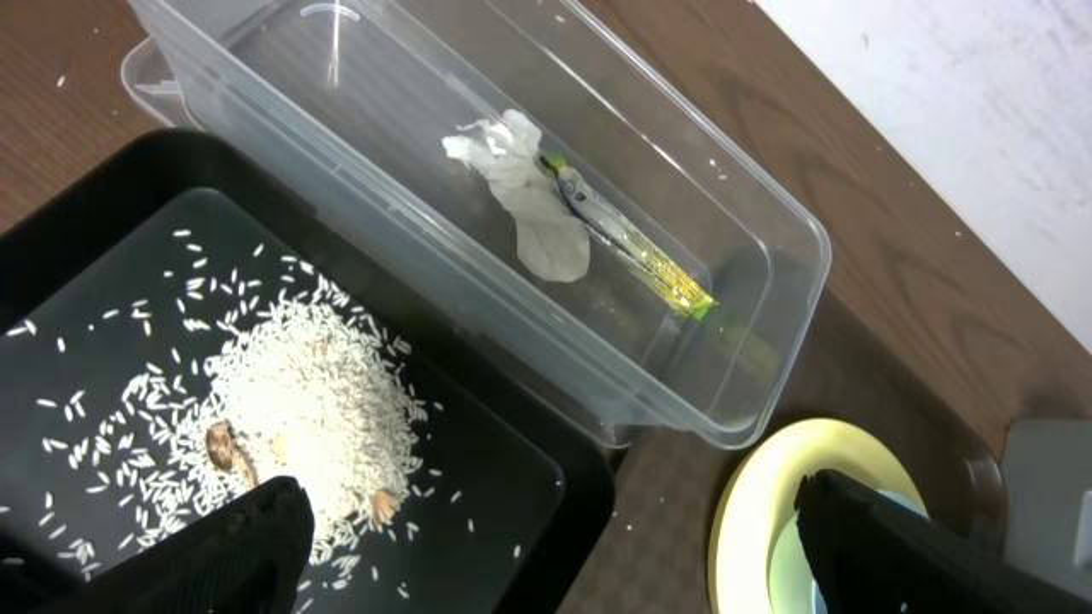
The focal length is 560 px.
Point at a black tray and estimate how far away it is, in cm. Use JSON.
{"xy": [103, 280], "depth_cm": 24.8}
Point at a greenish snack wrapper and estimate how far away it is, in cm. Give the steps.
Position in the image: (632, 256)
Edges: (541, 161), (706, 315)
Size in the image = sqrt((706 - 541)**2 + (315 - 161)**2) = 226 px
True size ~ 12.9 cm
Depth = focal length * true size / size in the image = 560 * 12.9 / 226 = 32.0 cm
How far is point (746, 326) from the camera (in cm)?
29.6
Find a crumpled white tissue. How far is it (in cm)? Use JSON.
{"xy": [546, 231], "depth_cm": 30.0}
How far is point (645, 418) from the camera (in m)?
0.275
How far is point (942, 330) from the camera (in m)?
0.466
